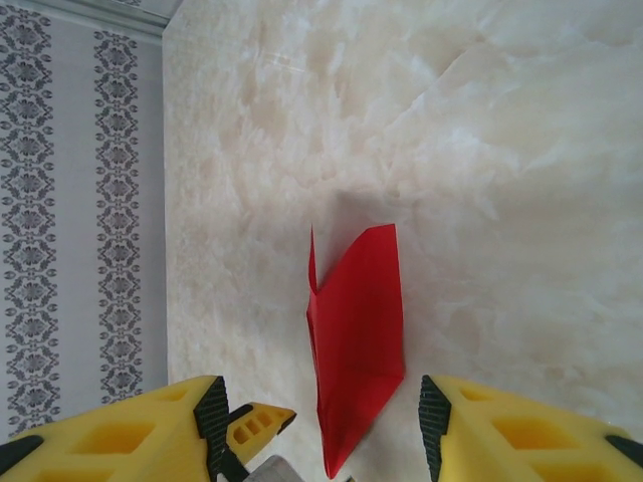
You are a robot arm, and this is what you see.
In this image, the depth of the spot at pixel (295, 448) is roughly 0.37 m.
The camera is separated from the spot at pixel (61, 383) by 0.67 m.
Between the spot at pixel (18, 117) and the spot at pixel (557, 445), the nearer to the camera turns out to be the spot at pixel (557, 445).
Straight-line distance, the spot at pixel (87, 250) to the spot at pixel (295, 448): 0.53 m.
